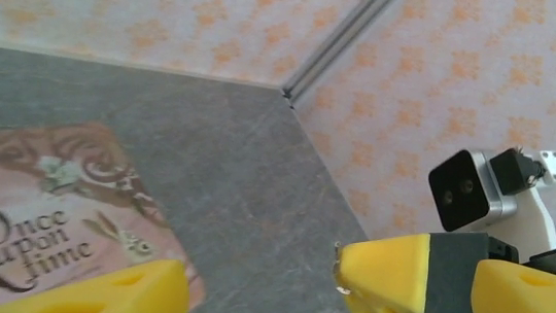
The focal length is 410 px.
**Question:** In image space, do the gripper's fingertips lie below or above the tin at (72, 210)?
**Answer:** below

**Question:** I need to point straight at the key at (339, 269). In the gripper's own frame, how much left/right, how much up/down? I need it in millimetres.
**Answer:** 4 mm to the right, 58 mm down

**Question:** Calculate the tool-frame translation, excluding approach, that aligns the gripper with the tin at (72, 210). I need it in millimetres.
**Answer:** 181 mm to the left, 103 mm down

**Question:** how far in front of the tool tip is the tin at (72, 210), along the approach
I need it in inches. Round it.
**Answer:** 6 in

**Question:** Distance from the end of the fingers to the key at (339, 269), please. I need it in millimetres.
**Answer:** 84 mm

